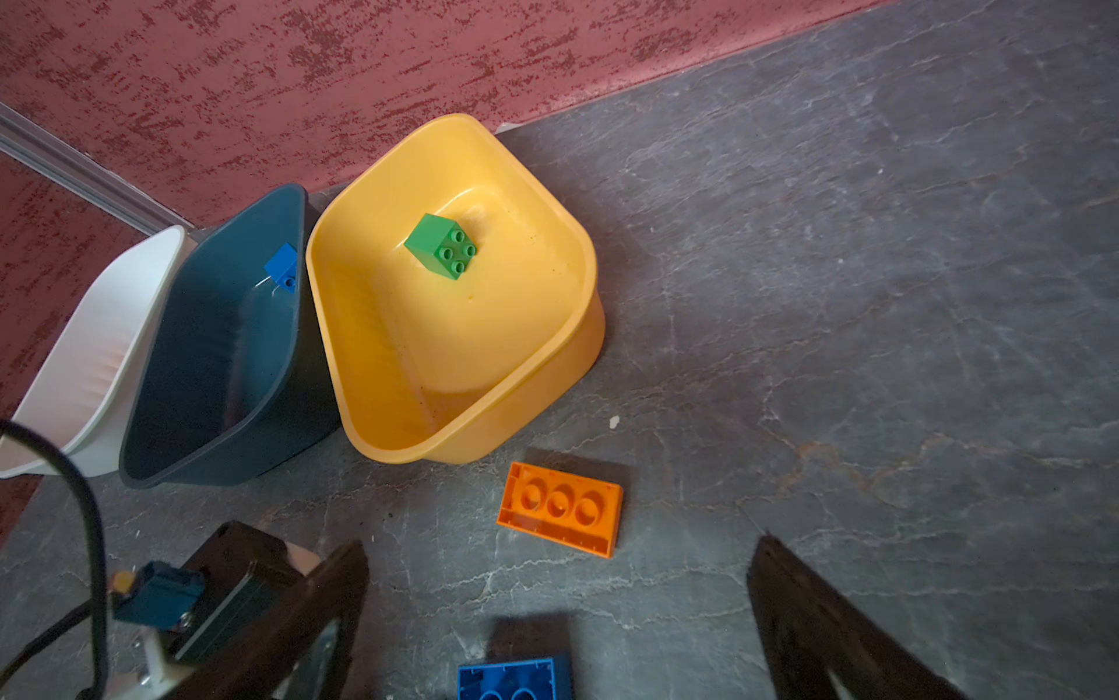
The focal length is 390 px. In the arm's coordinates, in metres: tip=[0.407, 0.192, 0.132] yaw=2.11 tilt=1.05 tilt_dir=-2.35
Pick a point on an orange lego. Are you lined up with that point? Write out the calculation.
Orange lego: pixel (561, 506)
Where the gripper would land if lowered vertically: (647, 575)
Error right in the picture: about -0.039 m
Error up in the picture: about 0.030 m
Picture right, in the arm's axes = (cos(yaw), sin(yaw)) = (cos(2.11), sin(2.11)) = (-0.513, 0.858)
Picture up, in the arm's axes = (-sin(yaw), cos(yaw)) = (-0.858, -0.513)
Move = error right * picture right + error up * picture up = -0.039 * (-0.513, 0.858) + 0.030 * (-0.858, -0.513) = (-0.006, -0.049) m
Target = tip + move = (0.407, 0.192) + (-0.006, -0.049) = (0.401, 0.143) m
Distance to move = sqrt((-0.006)^2 + (-0.049)^2) = 0.049 m
Lined up (within 0.02 m)? 0.049 >= 0.02, so no
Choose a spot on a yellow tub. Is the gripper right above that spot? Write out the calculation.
Yellow tub: pixel (452, 358)
Where the gripper would land if lowered vertically: (647, 575)
Error right in the picture: about -0.122 m
Error up in the picture: about 0.131 m
Picture right, in the arm's axes = (cos(yaw), sin(yaw)) = (cos(2.11), sin(2.11)) = (-0.513, 0.858)
Picture up, in the arm's axes = (-sin(yaw), cos(yaw)) = (-0.858, -0.513)
Move = error right * picture right + error up * picture up = -0.122 * (-0.513, 0.858) + 0.131 * (-0.858, -0.513) = (-0.050, -0.172) m
Target = tip + move = (0.407, 0.192) + (-0.050, -0.172) = (0.357, 0.020) m
Distance to move = sqrt((-0.050)^2 + (-0.172)^2) = 0.179 m
Lined up (within 0.02 m)? 0.179 >= 0.02, so no
